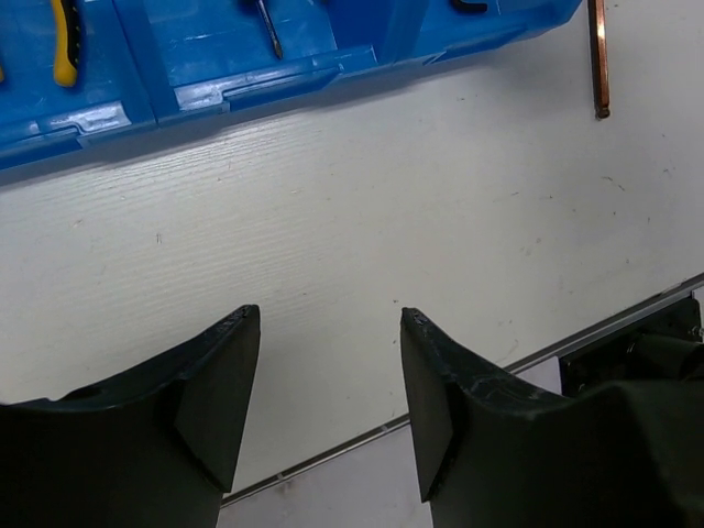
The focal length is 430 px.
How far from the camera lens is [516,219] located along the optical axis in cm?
39.4

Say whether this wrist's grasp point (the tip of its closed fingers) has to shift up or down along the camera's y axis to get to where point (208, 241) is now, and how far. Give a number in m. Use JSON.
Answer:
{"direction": "up", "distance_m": 0.036}

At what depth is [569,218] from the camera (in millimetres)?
415

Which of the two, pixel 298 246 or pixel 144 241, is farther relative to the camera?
pixel 298 246

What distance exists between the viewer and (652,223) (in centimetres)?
45.6

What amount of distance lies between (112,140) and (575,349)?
0.45 metres

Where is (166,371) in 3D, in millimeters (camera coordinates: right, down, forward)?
(-37, 21, 89)

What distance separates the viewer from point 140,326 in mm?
295

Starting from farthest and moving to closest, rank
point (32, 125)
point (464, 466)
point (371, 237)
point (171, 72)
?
point (371, 237) > point (171, 72) > point (32, 125) > point (464, 466)

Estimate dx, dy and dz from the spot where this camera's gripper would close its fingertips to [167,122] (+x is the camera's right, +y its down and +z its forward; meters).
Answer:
(-0.097, -0.102, 0.101)

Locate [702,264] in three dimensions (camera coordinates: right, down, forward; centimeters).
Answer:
(41.4, -0.4, 49.2)

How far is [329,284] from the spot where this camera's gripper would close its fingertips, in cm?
19.0

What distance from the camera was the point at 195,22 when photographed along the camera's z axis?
0.28 meters

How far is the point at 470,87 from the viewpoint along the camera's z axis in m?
0.36

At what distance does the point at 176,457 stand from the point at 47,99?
0.27 meters

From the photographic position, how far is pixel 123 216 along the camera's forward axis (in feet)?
0.93

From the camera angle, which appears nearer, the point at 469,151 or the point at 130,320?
the point at 130,320

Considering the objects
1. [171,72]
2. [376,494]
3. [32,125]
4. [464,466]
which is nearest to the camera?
[464,466]

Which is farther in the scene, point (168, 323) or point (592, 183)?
point (592, 183)

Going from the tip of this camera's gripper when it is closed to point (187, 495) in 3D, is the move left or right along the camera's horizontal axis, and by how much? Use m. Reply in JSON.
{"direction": "left", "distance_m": 0.025}

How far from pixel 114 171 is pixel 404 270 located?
225 millimetres

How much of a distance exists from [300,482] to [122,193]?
257 millimetres

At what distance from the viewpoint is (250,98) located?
0.864ft

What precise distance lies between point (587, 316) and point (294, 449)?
320mm

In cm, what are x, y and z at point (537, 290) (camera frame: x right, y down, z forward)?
(18.6, 2.2, 41.2)

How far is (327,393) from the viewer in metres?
0.35
